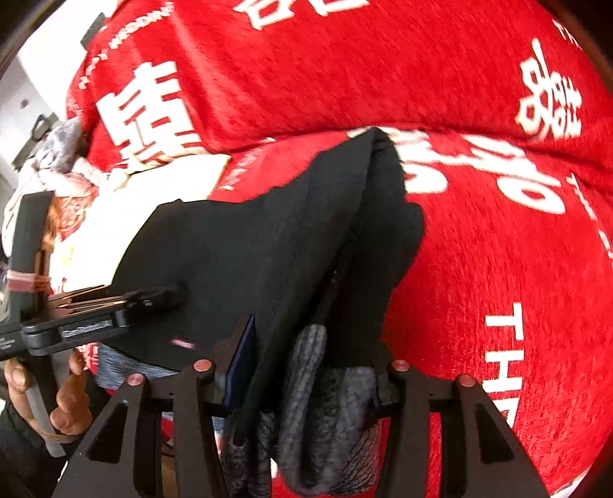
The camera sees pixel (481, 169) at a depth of 23 cm.
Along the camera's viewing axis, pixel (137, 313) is 13 cm out.
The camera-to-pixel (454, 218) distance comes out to 20 cm.
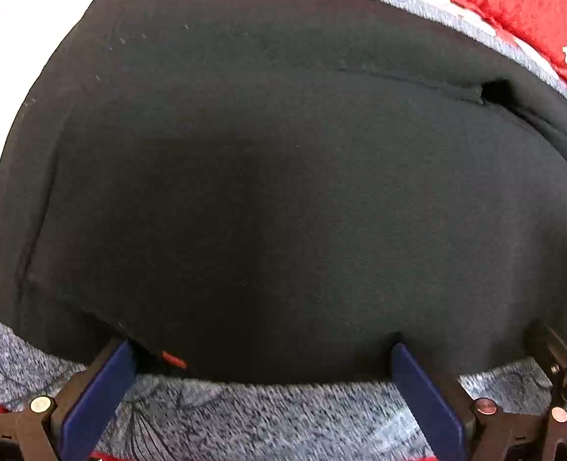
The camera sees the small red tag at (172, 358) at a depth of 10 cm.
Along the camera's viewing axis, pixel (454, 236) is 12 cm out.
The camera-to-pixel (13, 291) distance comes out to 10 cm.
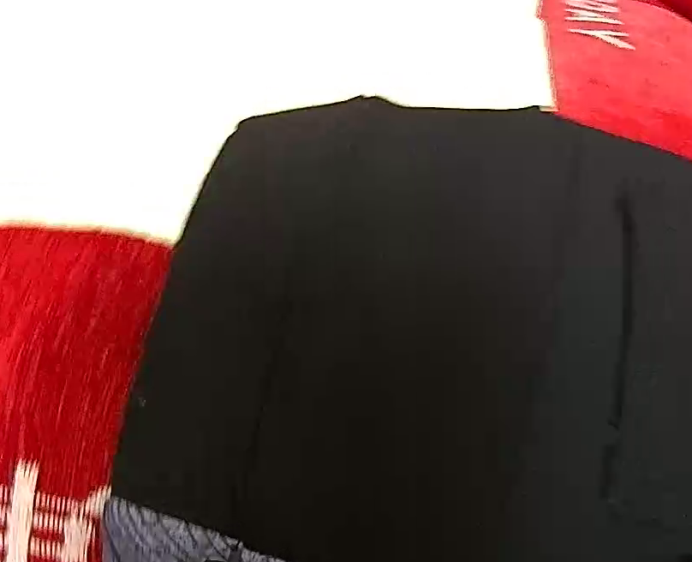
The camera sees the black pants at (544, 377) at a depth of 11 cm.
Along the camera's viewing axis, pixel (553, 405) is 11 cm out.
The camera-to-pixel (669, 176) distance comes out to 14 cm.
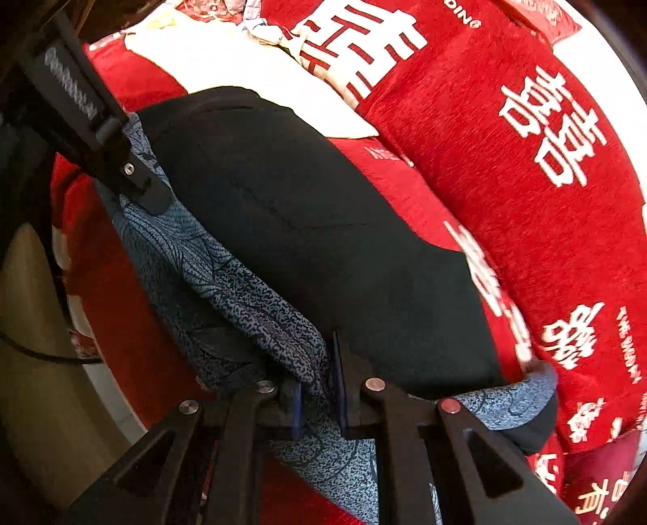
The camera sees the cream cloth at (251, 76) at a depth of 25 cm.
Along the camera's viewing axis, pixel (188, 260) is 9 cm out.
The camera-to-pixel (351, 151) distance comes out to 27 cm.
